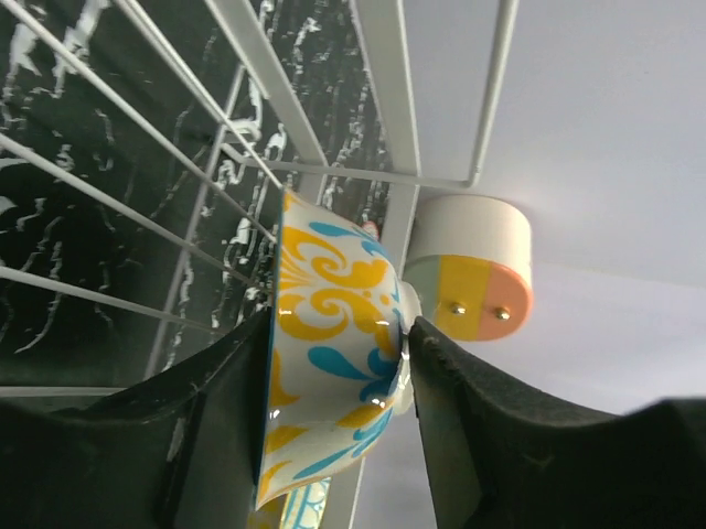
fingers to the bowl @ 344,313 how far 2.9 centimetres
